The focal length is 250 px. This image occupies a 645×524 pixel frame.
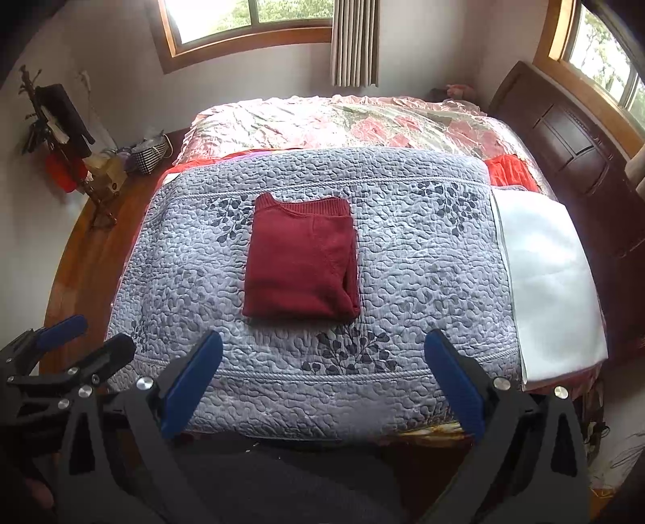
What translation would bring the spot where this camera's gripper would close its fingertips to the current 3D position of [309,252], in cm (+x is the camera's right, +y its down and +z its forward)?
(-3.1, -5.9, 37.3)

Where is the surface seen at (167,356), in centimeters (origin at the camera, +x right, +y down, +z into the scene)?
(-34.7, 20.4, 43.8)

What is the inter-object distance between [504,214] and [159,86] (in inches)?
97.64

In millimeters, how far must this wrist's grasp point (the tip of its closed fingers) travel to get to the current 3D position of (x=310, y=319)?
371

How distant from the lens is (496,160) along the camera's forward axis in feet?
2.847

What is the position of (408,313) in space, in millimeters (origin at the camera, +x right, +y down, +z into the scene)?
(173, 103, 483)

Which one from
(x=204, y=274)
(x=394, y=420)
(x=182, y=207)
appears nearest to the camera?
(x=394, y=420)

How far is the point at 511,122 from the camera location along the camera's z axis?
40.47 inches

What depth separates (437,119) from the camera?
113.4 centimetres

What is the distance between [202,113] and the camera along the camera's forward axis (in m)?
1.222

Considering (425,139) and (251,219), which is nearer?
(251,219)

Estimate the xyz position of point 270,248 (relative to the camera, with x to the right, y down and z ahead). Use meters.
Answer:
(-0.113, -0.033, 0.510)

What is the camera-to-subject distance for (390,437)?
424 mm

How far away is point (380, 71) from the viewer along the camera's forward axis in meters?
1.446

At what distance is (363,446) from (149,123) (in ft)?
8.909

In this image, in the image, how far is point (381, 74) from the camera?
147.2 centimetres

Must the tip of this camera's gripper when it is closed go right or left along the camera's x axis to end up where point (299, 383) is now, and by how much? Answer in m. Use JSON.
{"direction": "left", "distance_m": 0.050}

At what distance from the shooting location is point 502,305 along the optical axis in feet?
1.642

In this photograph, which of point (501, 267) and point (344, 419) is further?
point (501, 267)

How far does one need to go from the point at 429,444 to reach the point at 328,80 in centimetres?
218.7

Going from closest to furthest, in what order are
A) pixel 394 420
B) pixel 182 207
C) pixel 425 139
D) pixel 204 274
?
1. pixel 394 420
2. pixel 204 274
3. pixel 182 207
4. pixel 425 139

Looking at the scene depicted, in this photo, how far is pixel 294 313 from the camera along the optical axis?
1.526 ft

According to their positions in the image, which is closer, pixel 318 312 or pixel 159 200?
pixel 318 312

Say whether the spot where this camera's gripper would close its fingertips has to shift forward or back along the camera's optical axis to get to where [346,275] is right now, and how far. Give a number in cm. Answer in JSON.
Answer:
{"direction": "forward", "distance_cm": 36.1}

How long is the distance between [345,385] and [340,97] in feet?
4.931

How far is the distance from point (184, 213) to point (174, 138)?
1.904 m

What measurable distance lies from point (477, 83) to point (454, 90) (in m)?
0.335
